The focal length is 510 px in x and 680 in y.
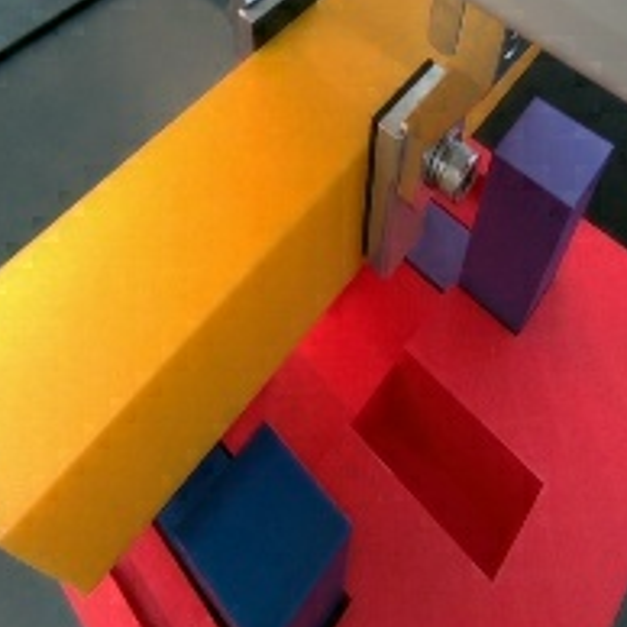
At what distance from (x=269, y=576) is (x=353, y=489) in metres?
0.07

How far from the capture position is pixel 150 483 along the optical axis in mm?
105

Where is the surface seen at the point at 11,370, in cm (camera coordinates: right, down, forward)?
(-5.4, 0.8, 8.9)

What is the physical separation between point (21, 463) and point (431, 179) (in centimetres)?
9.1

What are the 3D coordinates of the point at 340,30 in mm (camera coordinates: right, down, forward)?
(7, -55, 128)

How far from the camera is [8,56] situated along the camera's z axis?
37.9 centimetres

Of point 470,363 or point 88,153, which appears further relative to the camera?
point 88,153

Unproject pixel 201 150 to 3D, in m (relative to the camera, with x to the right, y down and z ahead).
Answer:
(-0.025, -0.027, 0.110)

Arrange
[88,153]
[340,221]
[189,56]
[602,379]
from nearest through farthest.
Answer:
[340,221] < [602,379] < [88,153] < [189,56]

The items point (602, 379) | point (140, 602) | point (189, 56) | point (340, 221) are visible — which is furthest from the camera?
point (189, 56)

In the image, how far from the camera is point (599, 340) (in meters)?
0.20

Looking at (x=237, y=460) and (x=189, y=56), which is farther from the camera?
(x=189, y=56)

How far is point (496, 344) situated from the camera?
0.664 ft

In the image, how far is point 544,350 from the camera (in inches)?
7.89

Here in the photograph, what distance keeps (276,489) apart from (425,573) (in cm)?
6.9

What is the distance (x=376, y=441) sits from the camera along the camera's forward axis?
0.23 metres

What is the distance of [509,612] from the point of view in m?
0.16

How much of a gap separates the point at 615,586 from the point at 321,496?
0.11m

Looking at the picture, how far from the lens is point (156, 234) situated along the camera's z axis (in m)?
0.10

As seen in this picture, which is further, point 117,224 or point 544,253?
point 544,253

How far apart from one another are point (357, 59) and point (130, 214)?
6.1 centimetres

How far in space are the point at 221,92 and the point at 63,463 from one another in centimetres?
7.1

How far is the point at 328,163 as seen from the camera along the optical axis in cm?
10.9
